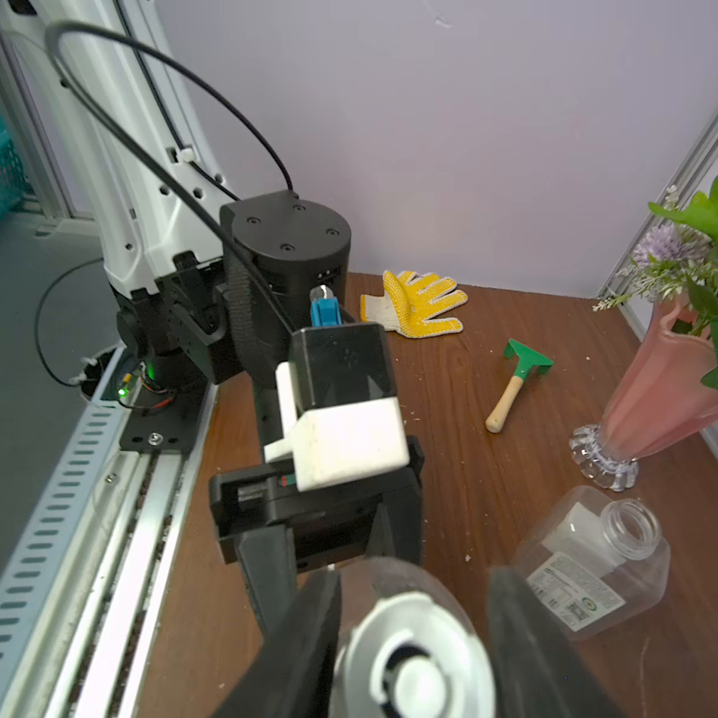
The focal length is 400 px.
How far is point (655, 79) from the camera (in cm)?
58.8
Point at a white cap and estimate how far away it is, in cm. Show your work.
Location: (411, 662)
Endpoints: (340, 654), (486, 654)
Size in the image = 486 - 340 = 146 px
Real size ≈ 2.6 cm
Depth = focal length * real size / size in the image = 400 * 2.6 / 146 = 7.1 cm
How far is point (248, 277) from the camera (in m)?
0.213
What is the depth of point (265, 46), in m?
0.528
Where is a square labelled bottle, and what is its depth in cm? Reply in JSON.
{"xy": [590, 559], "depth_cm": 32.0}
